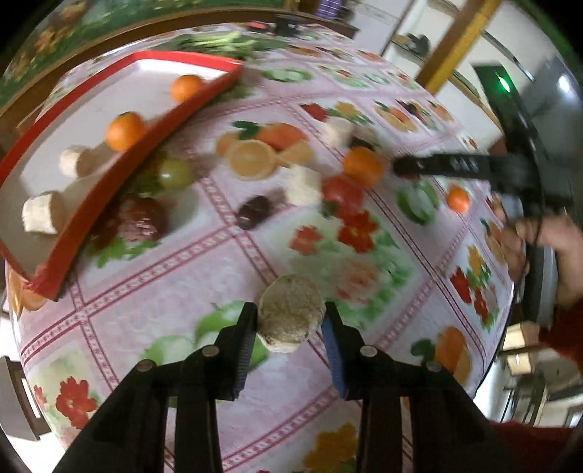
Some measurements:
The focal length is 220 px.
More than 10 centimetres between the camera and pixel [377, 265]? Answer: yes
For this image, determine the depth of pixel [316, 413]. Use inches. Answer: 4 inches
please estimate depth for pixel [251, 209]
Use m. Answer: 0.14 metres
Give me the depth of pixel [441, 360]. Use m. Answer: 0.14 metres
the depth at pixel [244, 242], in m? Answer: 0.14 metres
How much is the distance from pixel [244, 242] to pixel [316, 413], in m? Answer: 0.12 metres
